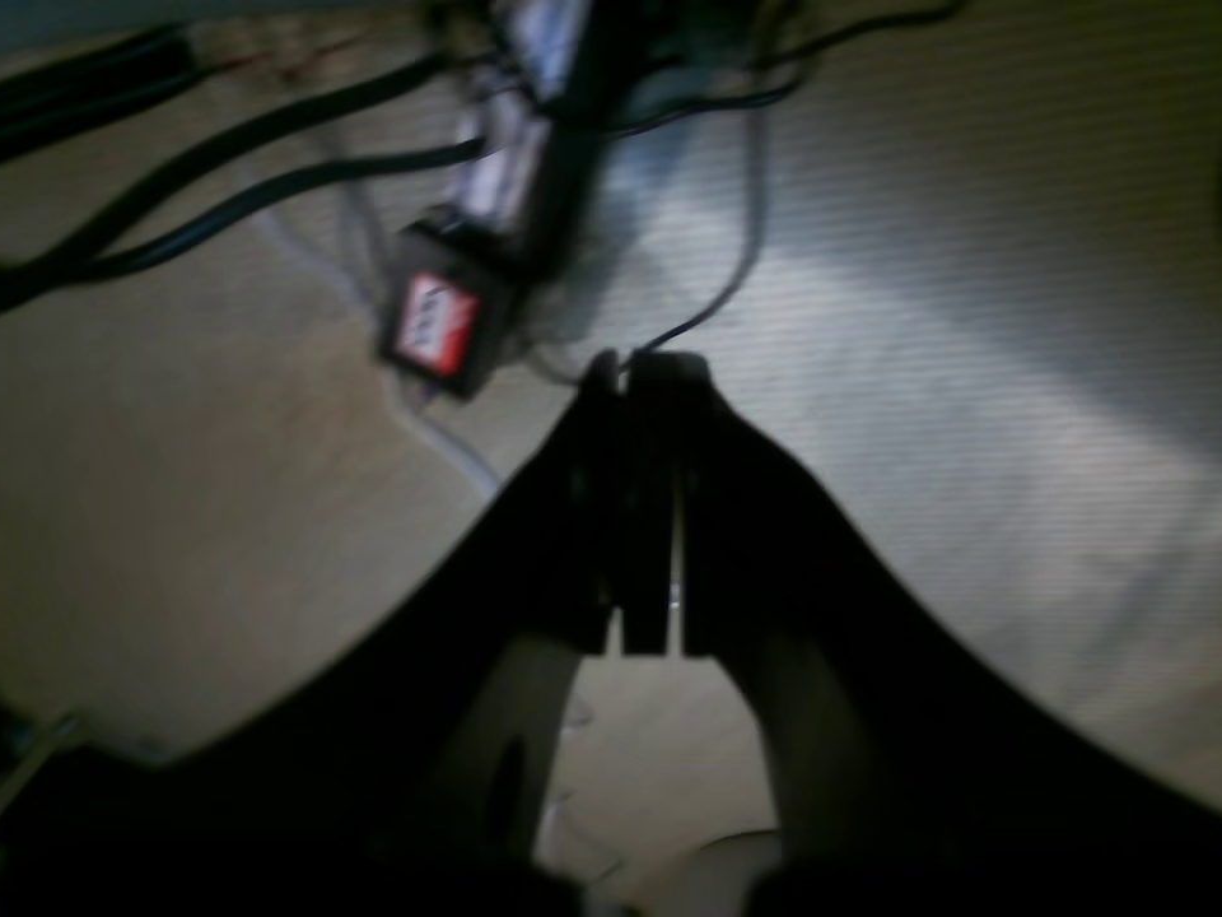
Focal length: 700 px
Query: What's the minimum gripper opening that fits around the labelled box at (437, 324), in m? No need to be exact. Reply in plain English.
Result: The breadth of the labelled box at (437, 324) is about 0.09m.
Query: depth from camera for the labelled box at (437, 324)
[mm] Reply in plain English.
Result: The labelled box at (437, 324) appears at a camera distance of 532mm.
